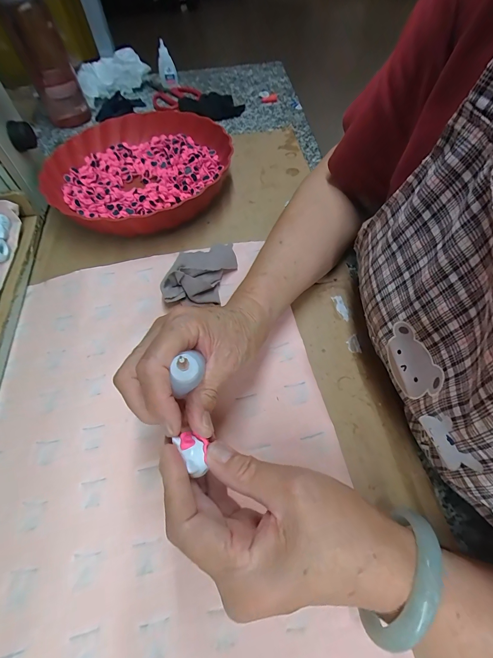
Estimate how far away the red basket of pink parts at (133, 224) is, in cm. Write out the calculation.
Edge pixels: (38, 186), (230, 163)
Real size ~ 26.3 cm
Size in pixels = sqrt((230 - 38)**2 + (186 - 163)**2) = 193 px
Focal length ~ 310 px
Depth = focal length * real size / size in pixels = 310 * 26.3 / 193 = 42.2 cm
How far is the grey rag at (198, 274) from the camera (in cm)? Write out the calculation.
Edge pixels: (169, 270), (236, 269)
Real size ~ 7.4 cm
Size in pixels = sqrt((236 - 169)**2 + (270 - 269)**2) = 67 px
Depth = focal length * real size / size in pixels = 310 * 7.4 / 67 = 34.2 cm
